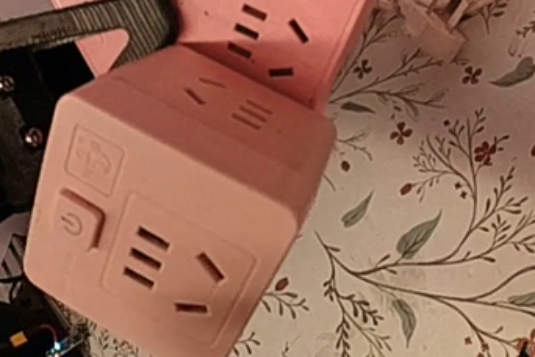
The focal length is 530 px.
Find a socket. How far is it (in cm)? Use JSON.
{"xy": [182, 171], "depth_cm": 10.6}
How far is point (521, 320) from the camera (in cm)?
21.8
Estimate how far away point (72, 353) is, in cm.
45.2
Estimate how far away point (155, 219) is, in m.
0.111
